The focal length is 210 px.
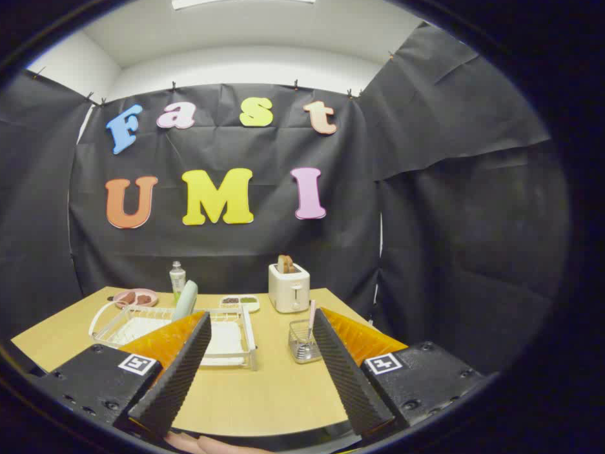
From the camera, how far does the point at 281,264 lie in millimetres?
766

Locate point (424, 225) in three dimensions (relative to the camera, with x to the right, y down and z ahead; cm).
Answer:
(56.3, -1.3, 82.9)

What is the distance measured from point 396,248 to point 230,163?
3.193 ft

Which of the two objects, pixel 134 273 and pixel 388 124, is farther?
pixel 388 124

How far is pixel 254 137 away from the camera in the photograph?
0.970 m

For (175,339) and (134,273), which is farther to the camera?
(134,273)

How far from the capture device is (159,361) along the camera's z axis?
0.182 ft

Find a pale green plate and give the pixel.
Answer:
(185, 300)

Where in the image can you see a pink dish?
(137, 293)

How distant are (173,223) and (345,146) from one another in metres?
1.035

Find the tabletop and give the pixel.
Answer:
(259, 392)

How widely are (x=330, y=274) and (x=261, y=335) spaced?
612 millimetres

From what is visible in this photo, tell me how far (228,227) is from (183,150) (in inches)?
20.33

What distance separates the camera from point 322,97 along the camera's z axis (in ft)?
3.565

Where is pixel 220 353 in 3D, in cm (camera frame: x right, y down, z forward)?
(-15.2, 29.7, 32.2)

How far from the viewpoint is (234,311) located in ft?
1.961

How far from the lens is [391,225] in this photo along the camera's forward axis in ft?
3.429

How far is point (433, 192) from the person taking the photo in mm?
764

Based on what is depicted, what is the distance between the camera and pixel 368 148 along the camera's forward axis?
3.750 ft

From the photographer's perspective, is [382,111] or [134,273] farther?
[382,111]
